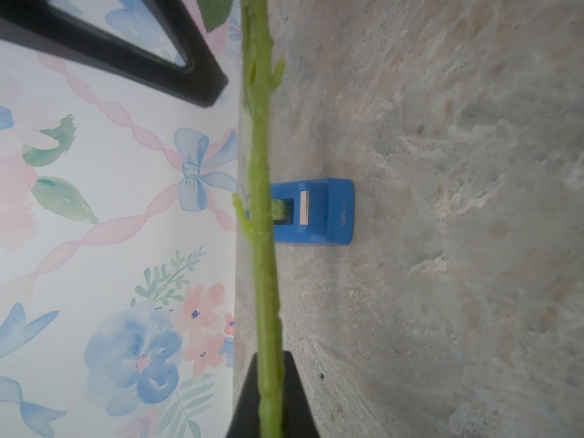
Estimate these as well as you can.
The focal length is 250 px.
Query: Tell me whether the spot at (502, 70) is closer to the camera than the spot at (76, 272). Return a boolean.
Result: True
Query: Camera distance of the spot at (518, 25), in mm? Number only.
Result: 129
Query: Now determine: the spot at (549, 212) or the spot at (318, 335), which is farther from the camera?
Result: spot at (318, 335)
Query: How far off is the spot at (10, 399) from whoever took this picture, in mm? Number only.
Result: 277
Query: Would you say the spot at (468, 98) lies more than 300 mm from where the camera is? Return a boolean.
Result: False
